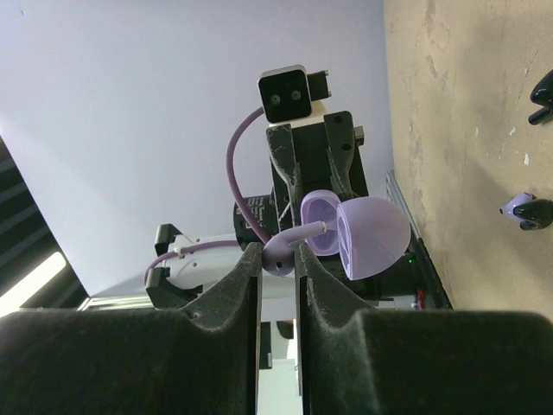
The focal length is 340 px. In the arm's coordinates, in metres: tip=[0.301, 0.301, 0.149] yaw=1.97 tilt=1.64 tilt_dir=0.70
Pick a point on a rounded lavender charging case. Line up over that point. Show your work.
Rounded lavender charging case: pixel (367, 228)
Where the gripper would land: (282, 248)
Offset right in the image ≈ 0.008 m
Offset up in the image ≈ -0.008 m (measured in the arm's xy plane; from this camera angle, the point appears above the landing spot)
Image right, in the arm's axes = (cos(yaw), sin(yaw)) = (cos(1.97), sin(1.97)) = (-0.389, 0.921)
Image up, in the arm's axes = (-sin(yaw), cos(yaw)) = (-0.921, -0.389)
Move = offset right × image right + offset up × image up = 0.008 × (-0.389, 0.921) + (-0.008) × (-0.921, -0.389) = (0.004, 0.010) m
Goal = tip + move = (0.301, 0.301) + (0.004, 0.010) = (0.305, 0.311) m
Distance to move = √(0.004² + 0.010²) = 0.011 m
Lined up to begin with (within 0.02 m)? 0.011 < 0.02, so yes
